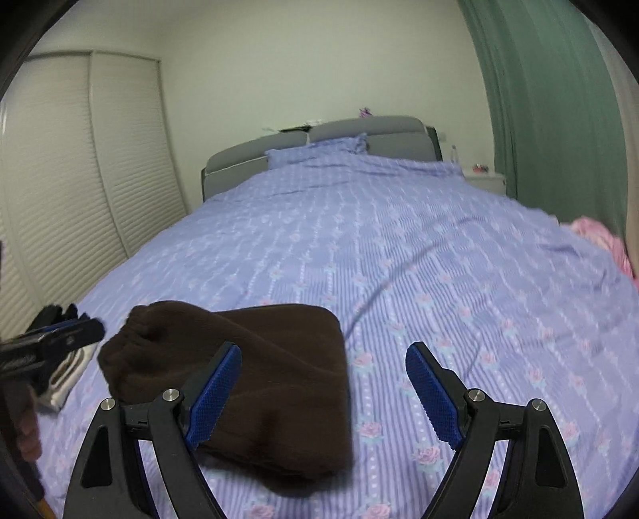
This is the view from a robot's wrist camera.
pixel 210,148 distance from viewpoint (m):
1.766
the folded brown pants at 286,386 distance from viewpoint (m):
0.176
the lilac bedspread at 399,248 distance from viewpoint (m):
0.445
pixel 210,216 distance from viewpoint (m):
1.059
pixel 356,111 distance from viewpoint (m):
1.542
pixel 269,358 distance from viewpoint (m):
0.188
